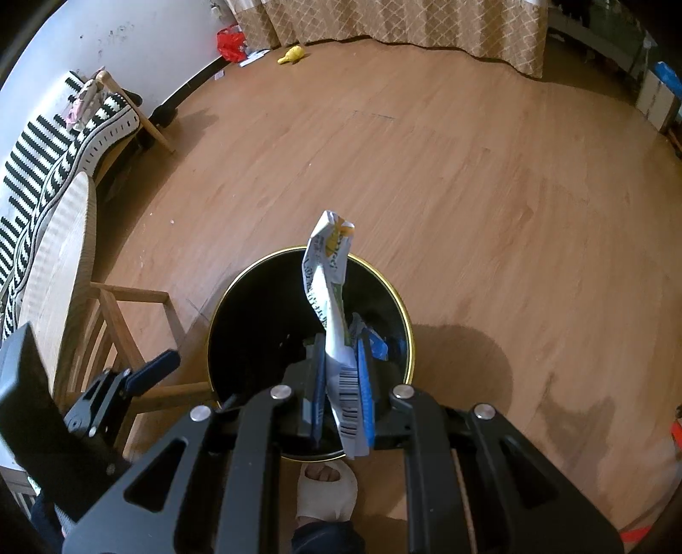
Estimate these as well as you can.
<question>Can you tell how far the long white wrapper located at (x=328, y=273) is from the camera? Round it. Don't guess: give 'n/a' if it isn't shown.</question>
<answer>Roughly 5 inches</answer>
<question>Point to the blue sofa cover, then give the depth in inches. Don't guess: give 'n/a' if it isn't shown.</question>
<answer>n/a</answer>
